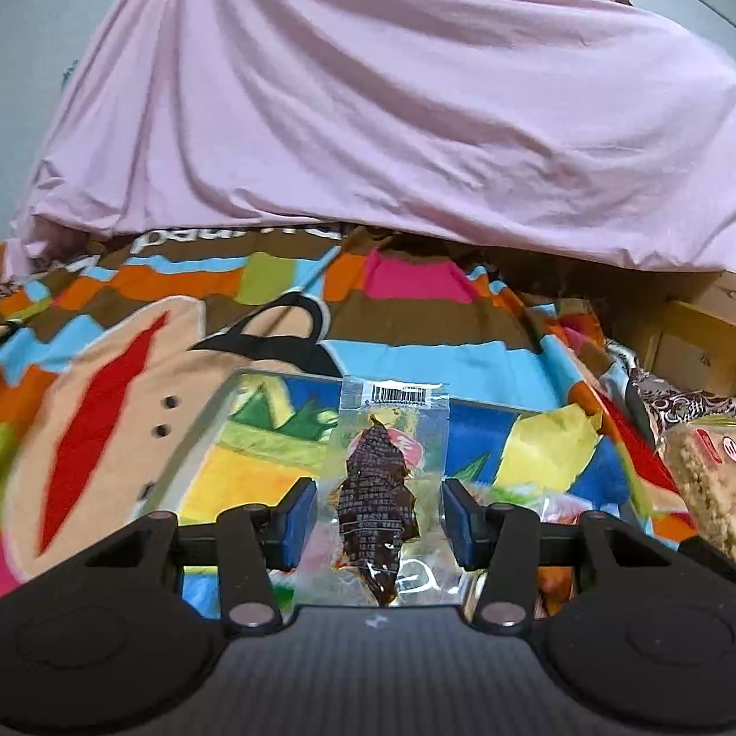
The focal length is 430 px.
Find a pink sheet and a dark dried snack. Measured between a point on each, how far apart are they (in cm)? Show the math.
Pink sheet: at (405, 128), depth ≈ 55.0 cm
Dark dried snack: at (376, 496), depth ≈ 14.0 cm
Difference across the image ≈ 41.6 cm
Depth difference = 55.0 - 14.0 = 41.0 cm
Straight-line distance = sqrt(difference across the image^2 + depth difference^2) = sqrt(41.6^2 + 41.0^2) = 58.4 cm
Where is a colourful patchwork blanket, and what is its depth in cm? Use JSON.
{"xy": [86, 401], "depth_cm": 32.7}
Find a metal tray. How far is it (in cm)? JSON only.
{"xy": [283, 379], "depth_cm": 41.2}
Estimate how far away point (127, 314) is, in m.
0.422
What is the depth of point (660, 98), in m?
0.433
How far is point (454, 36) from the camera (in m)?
0.508
